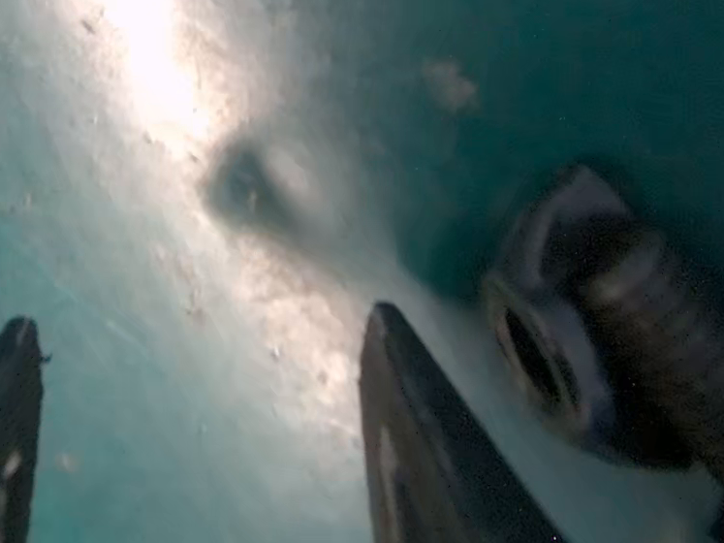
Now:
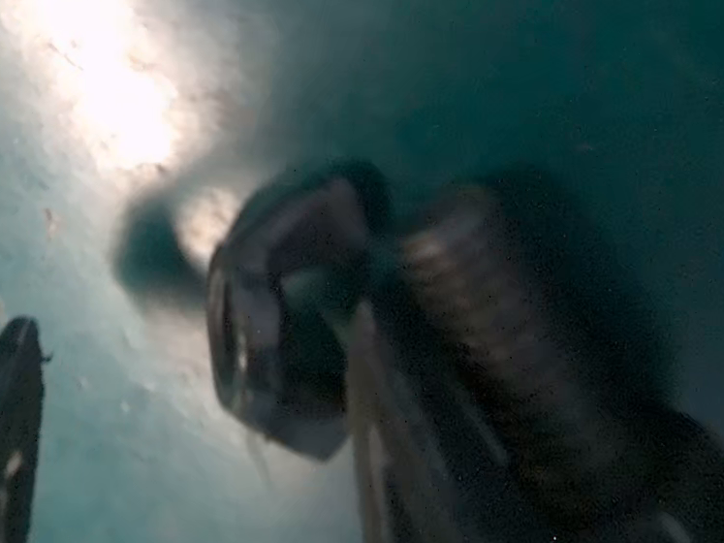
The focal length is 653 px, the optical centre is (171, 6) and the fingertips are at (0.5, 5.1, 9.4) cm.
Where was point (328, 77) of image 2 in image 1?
[561, 53]
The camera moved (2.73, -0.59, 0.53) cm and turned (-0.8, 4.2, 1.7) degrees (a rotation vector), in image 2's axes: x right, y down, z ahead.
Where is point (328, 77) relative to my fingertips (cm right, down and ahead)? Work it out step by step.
Match in image 1: (561, 53)
Lens distortion: small
Corrected for the turn = (561, 53) rotated by (0.8, -4.2, -1.7) degrees = (499, 32)
Shift in x = 499 - 328 = 171 px
Pixels from centre = 499 - 171 = 328 px
Depth = (focal length * move right - pixels from centre * move ahead) / shift = (653 * 2.73 - 328 * 0.53) / 171 = (1782.69 - 173.84) / 171 = 1608.85 / 171 = 9.4 cm
Right of the camera = (x - centre x) * depth / focal length = (328 - 171) * 9.4 / 653 = 2.3 cm
Down from the camera = (y - centre y) * depth / focal length = (77 - 6) * 9.4 / 653 = 1.0 cm
Offset = (right, down, depth) - fingertips = (2.3, 1.0, 9.4) - (0.5, 5.1, 9.4) = (1.8, -4.1, 0.0) cm
Is that point where the fingertips would close? no
